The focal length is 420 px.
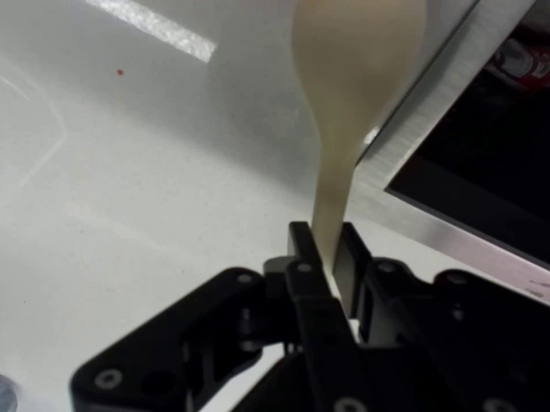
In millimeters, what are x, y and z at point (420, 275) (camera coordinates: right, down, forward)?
(75, 36, 225)

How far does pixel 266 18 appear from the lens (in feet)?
0.515

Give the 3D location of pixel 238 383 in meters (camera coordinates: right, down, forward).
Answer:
(-0.010, 0.050, 0.118)

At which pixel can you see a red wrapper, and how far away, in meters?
(535,66), 0.427 meters

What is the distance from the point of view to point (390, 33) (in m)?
0.151

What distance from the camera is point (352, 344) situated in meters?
0.089

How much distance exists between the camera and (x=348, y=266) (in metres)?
0.148

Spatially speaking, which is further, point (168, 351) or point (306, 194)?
point (306, 194)

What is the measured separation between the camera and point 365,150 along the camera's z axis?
18.4 cm

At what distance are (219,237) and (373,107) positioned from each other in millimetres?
97

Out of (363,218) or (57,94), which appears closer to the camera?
(57,94)

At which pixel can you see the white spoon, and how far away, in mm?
(357, 62), 155 mm

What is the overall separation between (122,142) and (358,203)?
11.1cm

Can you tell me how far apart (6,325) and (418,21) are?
27.0 cm

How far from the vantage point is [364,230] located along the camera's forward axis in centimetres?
20.9

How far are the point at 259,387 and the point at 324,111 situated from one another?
0.109m

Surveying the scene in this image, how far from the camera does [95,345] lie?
0.836 ft

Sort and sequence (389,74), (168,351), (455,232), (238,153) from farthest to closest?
(455,232) > (238,153) > (389,74) > (168,351)

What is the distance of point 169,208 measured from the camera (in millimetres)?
200
